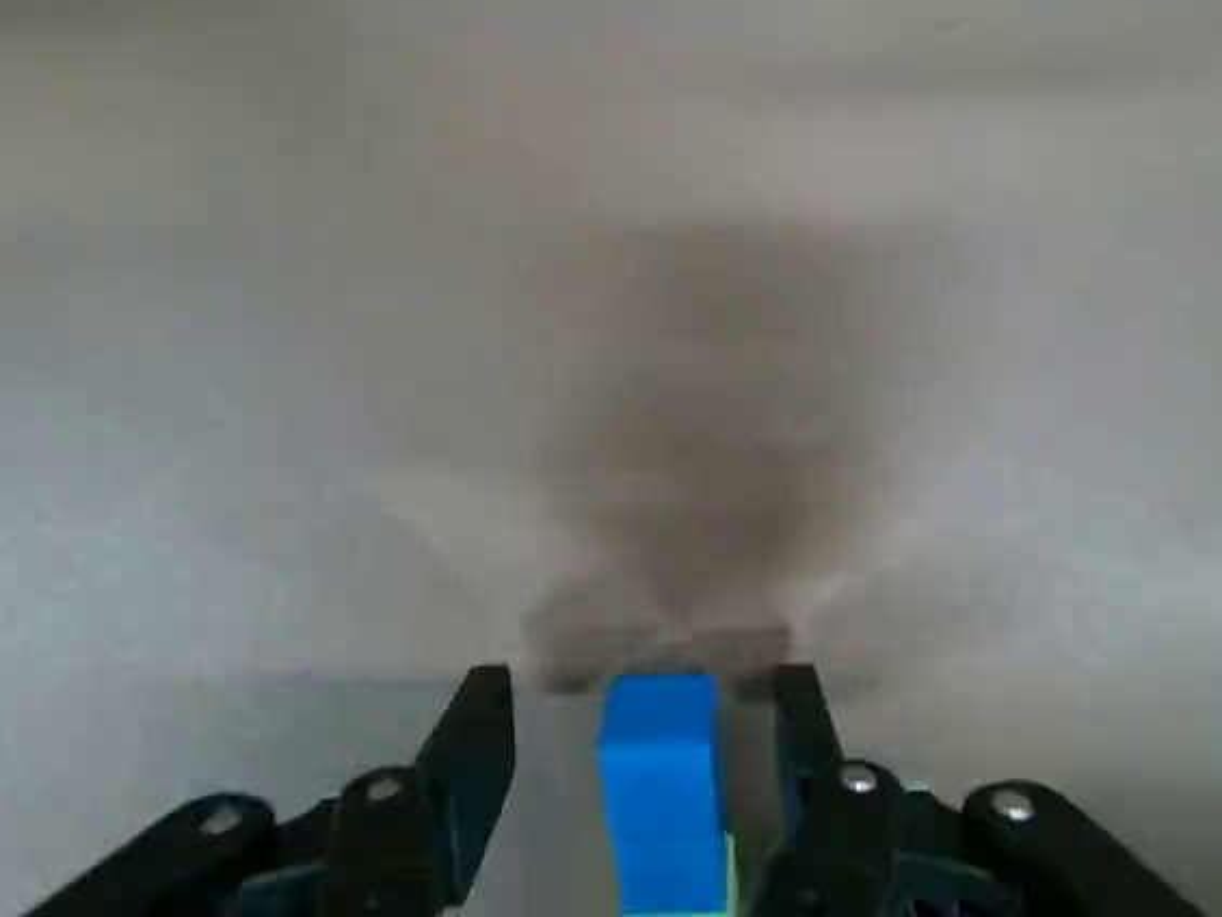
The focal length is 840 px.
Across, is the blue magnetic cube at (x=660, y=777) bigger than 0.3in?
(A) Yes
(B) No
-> A
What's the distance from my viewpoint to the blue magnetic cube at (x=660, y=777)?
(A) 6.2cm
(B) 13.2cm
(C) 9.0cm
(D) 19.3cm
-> B
